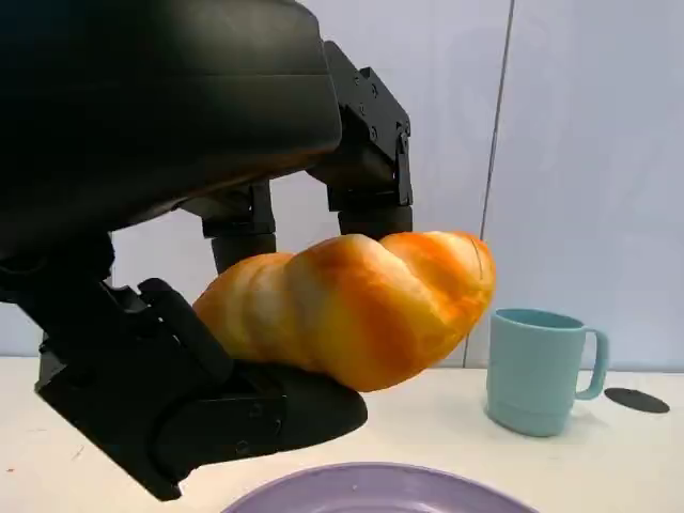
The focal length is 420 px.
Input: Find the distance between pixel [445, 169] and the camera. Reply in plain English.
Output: Measured from the camera, pixel [445, 169] is 46.0 centimetres away.
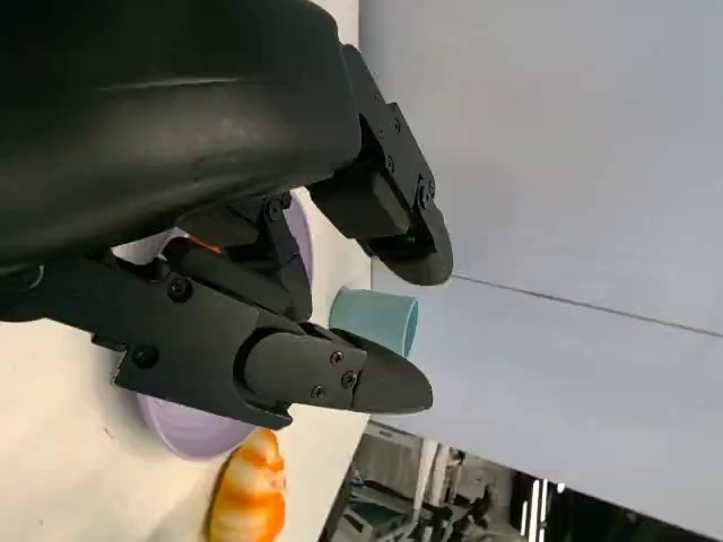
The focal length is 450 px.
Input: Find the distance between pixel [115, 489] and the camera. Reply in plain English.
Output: Measured from the camera, pixel [115, 489] is 26.1 centimetres away.
